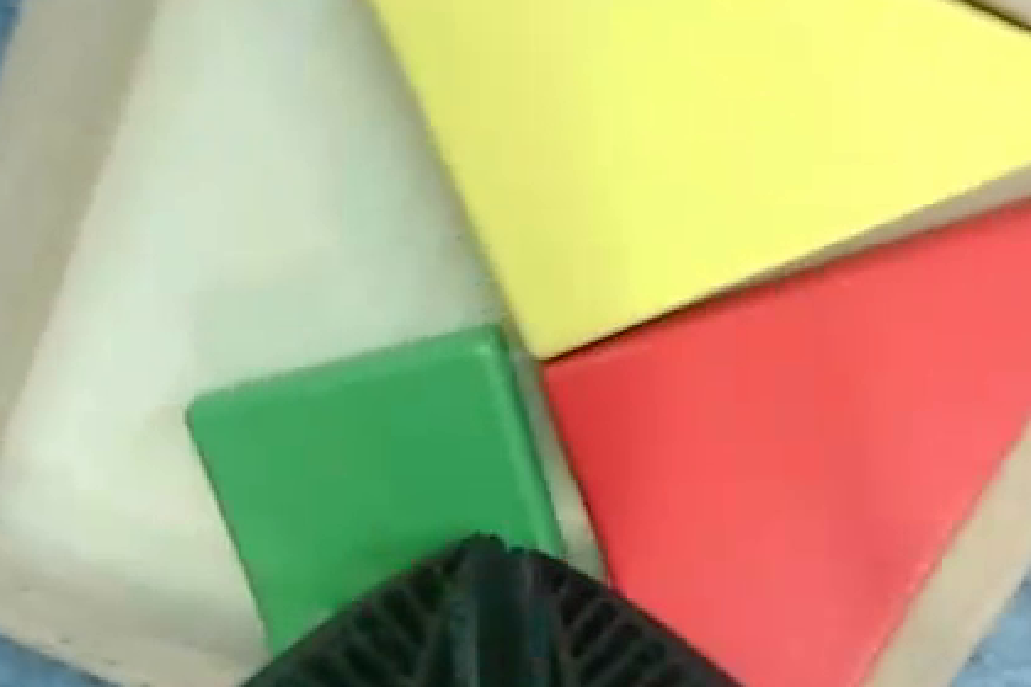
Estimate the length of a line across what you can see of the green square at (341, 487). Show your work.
Physical size ≈ 3.5 cm
Endpoints: (230, 527), (527, 423)
Size in the image = √((527 − 230)² + (527 − 423)²) = 315 px
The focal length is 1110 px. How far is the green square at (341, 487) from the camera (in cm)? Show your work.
Depth = focal length × physical size / size in the image = 1110 × 3.5 / 315 = 12.3 cm
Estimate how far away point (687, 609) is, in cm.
12.3
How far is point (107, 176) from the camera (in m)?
0.121
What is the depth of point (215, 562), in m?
0.133
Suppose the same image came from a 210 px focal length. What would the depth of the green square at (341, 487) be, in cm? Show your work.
Depth = focal length × physical size / size in the image = 210 × 3.5 / 315 = 2.3 cm
